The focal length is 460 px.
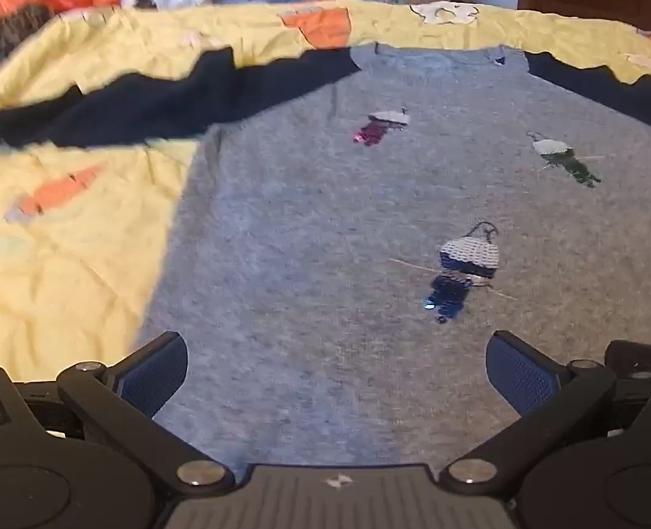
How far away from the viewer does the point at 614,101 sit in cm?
33.4

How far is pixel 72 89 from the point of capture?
0.47 meters

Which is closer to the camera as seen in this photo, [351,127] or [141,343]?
[141,343]

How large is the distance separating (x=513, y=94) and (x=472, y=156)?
0.357 ft

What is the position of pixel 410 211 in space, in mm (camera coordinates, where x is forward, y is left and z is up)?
(281, -52, 32)

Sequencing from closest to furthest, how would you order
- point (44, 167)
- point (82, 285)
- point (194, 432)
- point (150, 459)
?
point (150, 459), point (194, 432), point (82, 285), point (44, 167)

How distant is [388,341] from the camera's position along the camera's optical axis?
22.2 centimetres

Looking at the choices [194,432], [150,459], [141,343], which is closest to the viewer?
[150,459]

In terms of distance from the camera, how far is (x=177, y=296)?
258 mm

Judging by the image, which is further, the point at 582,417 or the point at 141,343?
the point at 141,343

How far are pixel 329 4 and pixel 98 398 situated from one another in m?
0.63

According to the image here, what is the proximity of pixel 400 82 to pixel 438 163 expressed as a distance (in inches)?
5.37

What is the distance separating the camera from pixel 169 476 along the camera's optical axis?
61 millimetres

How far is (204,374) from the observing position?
0.729 feet

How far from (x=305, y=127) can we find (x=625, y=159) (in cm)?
25.6

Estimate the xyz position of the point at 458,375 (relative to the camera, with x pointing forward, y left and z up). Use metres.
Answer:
(0.203, -0.060, -0.052)

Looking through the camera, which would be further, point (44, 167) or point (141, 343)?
point (44, 167)

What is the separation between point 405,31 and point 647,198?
348 mm

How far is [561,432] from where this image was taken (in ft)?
0.22

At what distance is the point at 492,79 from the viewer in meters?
0.39

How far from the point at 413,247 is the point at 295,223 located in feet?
0.25

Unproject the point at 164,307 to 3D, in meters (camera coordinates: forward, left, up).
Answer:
(0.253, 0.092, -0.025)

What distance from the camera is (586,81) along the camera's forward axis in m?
0.35
